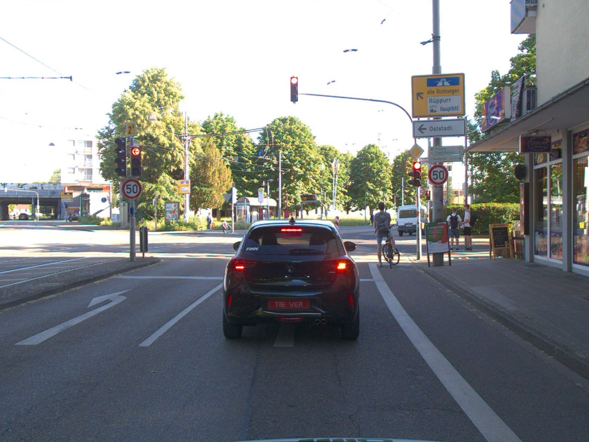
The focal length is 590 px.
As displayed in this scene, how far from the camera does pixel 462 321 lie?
8606mm

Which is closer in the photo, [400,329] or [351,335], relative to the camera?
[351,335]

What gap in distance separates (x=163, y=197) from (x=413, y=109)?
4589 cm

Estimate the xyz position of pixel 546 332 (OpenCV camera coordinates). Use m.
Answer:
(3.11, 1.31, 7.25)

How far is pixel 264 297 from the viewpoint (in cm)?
691

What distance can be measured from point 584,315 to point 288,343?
4187 mm

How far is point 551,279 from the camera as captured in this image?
12.1m

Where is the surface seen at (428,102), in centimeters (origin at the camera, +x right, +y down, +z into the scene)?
(396, -334, 1741)

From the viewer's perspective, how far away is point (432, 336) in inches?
297

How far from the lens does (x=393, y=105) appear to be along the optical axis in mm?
20549

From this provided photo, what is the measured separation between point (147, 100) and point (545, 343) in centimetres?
5475

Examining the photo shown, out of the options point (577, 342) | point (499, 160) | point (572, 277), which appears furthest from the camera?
point (499, 160)

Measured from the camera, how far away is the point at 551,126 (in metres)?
13.3

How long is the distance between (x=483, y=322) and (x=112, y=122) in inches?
2132

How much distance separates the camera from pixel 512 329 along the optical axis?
317 inches

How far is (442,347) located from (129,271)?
413 inches

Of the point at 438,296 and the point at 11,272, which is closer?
the point at 438,296

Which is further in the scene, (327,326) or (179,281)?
(179,281)

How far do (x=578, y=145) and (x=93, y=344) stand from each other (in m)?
11.2

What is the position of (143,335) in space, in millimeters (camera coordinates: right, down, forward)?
(-1904, 1373, 7549)

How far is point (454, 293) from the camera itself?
11556mm

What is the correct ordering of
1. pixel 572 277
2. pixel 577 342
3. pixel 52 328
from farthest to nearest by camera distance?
pixel 572 277 → pixel 52 328 → pixel 577 342

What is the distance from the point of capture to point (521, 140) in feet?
44.9
